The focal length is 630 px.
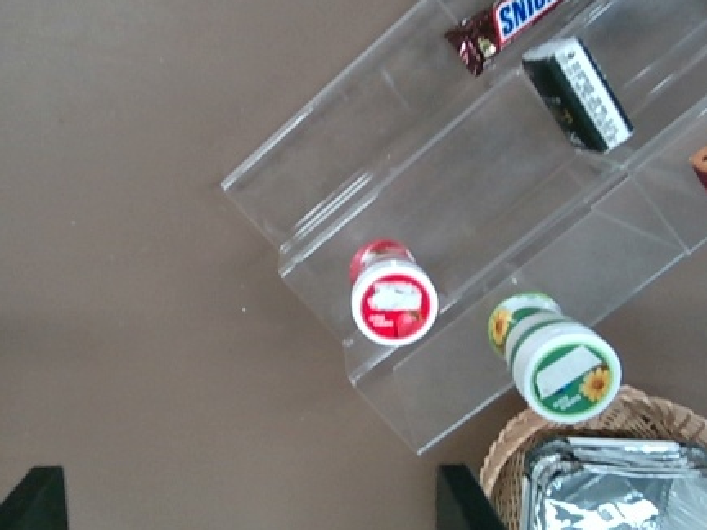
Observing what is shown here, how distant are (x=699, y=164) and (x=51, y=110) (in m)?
0.496

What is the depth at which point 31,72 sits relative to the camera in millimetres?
516

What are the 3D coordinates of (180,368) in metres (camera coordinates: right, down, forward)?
(-0.165, 0.100, 0.592)

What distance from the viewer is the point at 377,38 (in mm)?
526

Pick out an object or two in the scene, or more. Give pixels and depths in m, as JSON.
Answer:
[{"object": "green gum", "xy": [560, 359], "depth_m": 0.357}, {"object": "red-lidded bottle", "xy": [393, 295], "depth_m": 0.405}]

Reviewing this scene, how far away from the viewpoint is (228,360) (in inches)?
23.34

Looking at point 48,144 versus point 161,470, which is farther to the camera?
point 161,470

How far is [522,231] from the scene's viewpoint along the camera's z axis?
22.63 inches

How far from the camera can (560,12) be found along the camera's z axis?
0.501m

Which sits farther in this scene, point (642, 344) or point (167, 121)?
point (642, 344)

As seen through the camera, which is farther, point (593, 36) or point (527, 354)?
point (593, 36)

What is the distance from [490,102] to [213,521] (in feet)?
1.589

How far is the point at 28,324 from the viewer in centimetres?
57.3

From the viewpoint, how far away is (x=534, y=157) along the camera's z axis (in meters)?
0.557

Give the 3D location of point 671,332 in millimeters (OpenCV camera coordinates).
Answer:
(291, 62, 609)

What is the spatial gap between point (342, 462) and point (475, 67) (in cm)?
38.5

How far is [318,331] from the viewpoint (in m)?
0.590

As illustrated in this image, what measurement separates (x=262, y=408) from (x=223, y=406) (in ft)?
0.125
